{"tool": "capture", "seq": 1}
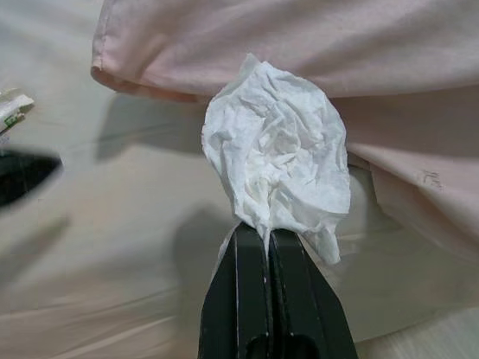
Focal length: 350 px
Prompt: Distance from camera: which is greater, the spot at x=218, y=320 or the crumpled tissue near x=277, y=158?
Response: the crumpled tissue near x=277, y=158

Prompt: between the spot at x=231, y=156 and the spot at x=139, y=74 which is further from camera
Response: the spot at x=139, y=74

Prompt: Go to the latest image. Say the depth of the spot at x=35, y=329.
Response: around 20.0 centimetres

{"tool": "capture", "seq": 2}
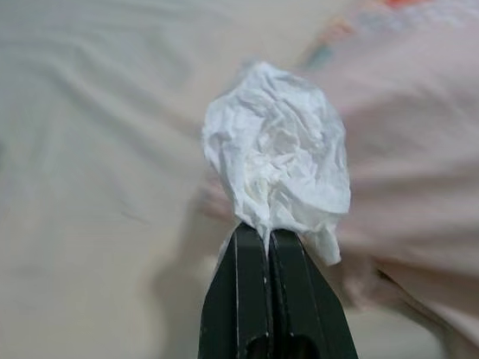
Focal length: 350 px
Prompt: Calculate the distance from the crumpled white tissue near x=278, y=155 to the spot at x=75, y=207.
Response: around 23.6 centimetres

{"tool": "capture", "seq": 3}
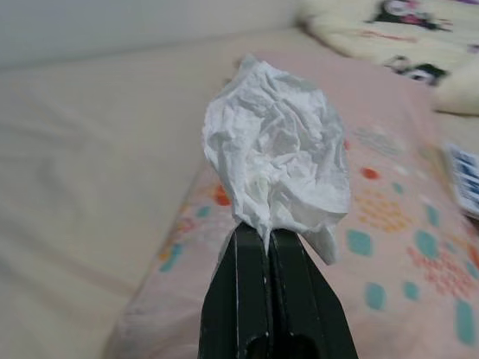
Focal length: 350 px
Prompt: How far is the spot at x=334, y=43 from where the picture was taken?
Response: around 92.8 centimetres

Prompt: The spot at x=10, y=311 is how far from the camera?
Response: around 42.3 centimetres

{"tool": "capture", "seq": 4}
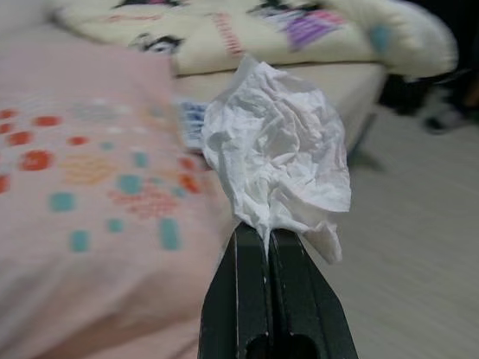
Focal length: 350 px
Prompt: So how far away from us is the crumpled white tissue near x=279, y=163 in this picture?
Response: around 11.4 centimetres

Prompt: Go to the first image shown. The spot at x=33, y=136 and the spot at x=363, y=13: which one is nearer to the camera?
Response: the spot at x=363, y=13

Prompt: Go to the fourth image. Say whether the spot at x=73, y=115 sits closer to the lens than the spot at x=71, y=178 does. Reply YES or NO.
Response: NO

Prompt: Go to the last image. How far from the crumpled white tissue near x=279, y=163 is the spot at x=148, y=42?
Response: around 84.9 centimetres

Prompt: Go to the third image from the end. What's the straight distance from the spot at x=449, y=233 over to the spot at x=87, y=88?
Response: around 41.2 centimetres

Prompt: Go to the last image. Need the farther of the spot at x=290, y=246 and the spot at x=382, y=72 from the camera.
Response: the spot at x=382, y=72

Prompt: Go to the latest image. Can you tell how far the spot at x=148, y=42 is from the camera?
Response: around 85.9 centimetres

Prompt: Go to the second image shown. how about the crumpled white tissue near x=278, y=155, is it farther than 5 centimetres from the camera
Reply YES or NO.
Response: YES

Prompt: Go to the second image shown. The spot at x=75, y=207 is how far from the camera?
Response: around 29.2 centimetres

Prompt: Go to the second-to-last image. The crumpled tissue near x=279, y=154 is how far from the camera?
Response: around 12.0 centimetres

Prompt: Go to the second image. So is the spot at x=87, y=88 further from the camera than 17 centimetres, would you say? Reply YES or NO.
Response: YES

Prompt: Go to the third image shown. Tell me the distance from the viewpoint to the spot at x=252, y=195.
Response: around 10.8 centimetres

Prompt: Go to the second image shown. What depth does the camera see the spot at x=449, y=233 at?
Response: around 16.7 centimetres

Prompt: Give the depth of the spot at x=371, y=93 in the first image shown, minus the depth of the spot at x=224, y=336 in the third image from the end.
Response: 10.4 centimetres

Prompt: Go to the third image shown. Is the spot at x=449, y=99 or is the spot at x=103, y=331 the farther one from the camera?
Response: the spot at x=449, y=99

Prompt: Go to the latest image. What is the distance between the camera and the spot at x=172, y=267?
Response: around 39.7 centimetres

